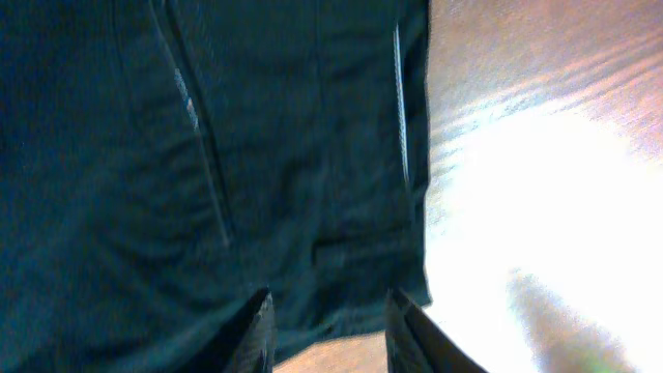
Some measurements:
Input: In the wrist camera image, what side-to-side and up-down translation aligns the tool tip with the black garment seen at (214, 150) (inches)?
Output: 3 in left / 0 in up
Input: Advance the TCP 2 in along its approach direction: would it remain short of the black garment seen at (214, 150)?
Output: yes
